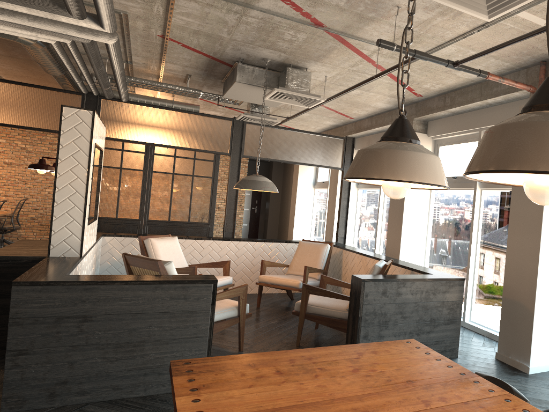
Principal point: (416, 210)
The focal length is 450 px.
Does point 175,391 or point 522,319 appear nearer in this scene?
point 175,391

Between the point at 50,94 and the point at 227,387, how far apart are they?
6.61 meters

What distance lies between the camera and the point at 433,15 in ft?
12.1

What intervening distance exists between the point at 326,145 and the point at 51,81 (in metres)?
4.57

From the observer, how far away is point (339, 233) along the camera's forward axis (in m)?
8.34

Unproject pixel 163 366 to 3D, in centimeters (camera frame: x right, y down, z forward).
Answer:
(-182, 112, 322)

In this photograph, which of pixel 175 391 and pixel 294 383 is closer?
pixel 175 391

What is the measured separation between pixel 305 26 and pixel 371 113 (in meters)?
3.61

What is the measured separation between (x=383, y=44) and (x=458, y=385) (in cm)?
268

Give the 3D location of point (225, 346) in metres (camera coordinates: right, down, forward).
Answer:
(-1.85, 1.33, 4.34)

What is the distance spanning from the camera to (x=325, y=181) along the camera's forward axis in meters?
11.2

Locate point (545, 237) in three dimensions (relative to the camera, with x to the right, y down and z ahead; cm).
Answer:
(126, 27, 435)

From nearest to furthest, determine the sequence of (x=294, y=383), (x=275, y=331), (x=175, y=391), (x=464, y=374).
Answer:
(x=175, y=391)
(x=294, y=383)
(x=464, y=374)
(x=275, y=331)

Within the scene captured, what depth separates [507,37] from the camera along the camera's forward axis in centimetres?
401

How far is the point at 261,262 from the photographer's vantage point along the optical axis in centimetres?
603

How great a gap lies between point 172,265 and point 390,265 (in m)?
2.23

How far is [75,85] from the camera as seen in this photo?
21.0 feet

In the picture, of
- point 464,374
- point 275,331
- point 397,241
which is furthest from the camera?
point 397,241

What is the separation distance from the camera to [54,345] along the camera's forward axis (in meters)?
2.89

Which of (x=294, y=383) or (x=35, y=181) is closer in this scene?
(x=294, y=383)

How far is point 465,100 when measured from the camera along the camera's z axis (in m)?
5.70

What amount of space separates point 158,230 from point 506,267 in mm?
6214

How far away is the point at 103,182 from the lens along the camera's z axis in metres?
7.29
